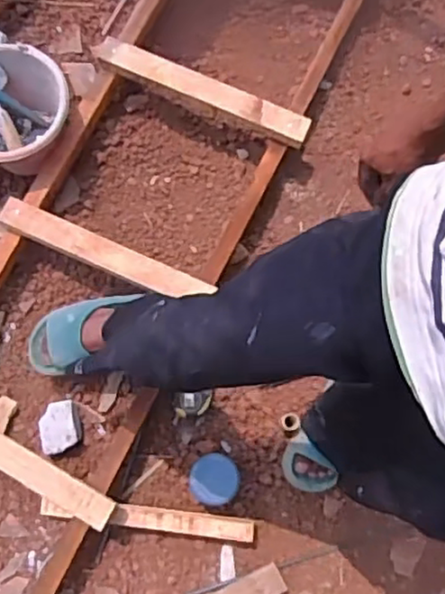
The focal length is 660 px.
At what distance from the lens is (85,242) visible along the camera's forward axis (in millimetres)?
1300

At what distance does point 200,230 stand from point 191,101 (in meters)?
0.285

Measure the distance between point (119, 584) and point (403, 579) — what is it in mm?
571

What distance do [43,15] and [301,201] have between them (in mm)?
743

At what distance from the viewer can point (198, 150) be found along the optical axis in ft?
4.956

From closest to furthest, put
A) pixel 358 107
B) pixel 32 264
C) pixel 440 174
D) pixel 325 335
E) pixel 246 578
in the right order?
pixel 440 174, pixel 325 335, pixel 246 578, pixel 32 264, pixel 358 107

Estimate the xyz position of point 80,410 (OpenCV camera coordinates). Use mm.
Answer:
(-295, 235, 1342)

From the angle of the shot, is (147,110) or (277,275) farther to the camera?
(147,110)

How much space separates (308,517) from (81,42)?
1.177 meters

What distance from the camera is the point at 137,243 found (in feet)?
4.761

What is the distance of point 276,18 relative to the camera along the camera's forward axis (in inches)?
62.94

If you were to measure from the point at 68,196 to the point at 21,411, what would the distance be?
1.551ft

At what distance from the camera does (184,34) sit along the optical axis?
5.161 feet

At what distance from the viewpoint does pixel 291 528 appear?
134.5cm

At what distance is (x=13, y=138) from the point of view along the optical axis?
1.419 metres

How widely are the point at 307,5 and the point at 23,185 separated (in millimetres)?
784

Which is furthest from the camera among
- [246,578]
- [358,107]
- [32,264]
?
[358,107]

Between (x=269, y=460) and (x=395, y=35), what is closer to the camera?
(x=269, y=460)

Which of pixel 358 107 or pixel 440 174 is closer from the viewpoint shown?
pixel 440 174

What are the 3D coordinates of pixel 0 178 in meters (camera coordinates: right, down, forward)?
(-0.496, -0.263, 1.457)

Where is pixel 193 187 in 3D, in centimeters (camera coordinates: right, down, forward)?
(-6.8, -24.5, 149.1)

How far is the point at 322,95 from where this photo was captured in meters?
1.536

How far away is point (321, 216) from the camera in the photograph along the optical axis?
1.508 metres
